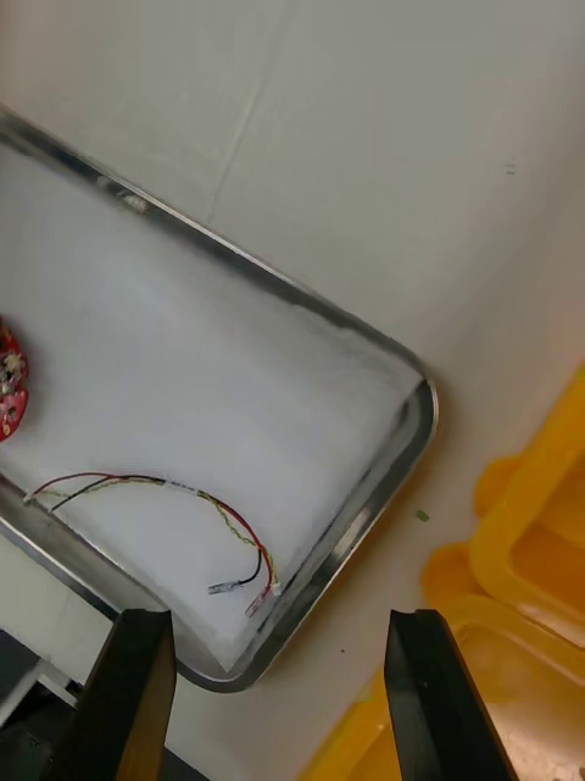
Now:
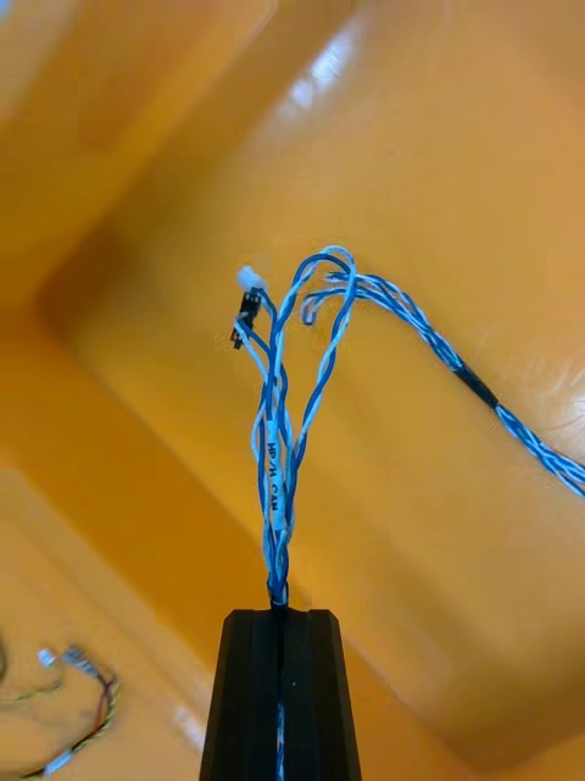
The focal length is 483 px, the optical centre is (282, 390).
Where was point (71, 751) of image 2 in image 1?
out of view
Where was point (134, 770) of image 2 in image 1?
out of view
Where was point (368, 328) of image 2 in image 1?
out of view
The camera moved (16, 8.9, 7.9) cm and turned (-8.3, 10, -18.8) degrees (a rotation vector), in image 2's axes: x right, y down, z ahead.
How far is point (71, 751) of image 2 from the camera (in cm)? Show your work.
Same point in image 1: out of view, so can't triangulate
Estimated depth ≈ 27.2 cm
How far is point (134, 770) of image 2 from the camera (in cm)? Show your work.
Same point in image 1: out of view, so can't triangulate
Estimated depth ≈ 26.8 cm
